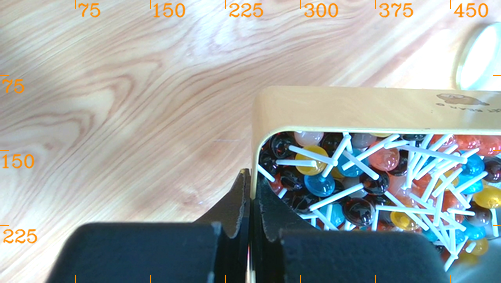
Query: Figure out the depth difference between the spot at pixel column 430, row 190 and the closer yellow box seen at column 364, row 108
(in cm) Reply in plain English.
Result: That's about 2.4 centimetres.
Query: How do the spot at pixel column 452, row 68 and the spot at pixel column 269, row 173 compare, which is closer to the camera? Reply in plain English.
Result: It looks like the spot at pixel column 269, row 173 is nearer.
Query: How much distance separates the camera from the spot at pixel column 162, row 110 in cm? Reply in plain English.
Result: Approximately 15.8 centimetres.
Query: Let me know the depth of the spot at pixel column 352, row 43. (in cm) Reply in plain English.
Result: Somewhere near 21.4 centimetres.
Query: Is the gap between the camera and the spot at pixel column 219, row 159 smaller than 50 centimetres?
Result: yep
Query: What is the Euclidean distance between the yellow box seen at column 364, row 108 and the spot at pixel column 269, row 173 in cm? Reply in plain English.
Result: Just about 5.9 centimetres.
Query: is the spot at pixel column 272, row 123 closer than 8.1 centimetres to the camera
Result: nope
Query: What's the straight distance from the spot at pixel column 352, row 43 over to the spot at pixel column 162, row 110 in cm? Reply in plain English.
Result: About 16.5 centimetres, straight-line.
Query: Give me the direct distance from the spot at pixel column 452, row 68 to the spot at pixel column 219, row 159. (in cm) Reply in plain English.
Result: Roughly 31.0 centimetres.
